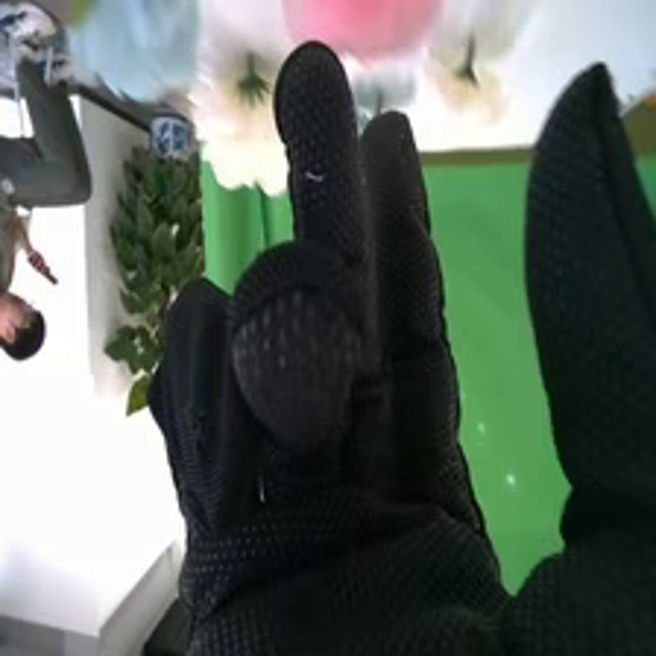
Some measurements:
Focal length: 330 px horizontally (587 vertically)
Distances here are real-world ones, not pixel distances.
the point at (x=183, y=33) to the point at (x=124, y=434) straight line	2.99 metres.
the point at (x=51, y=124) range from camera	1.78 metres.
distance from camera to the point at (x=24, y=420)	2.40 metres.
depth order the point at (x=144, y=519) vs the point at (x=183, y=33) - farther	The point at (x=144, y=519).
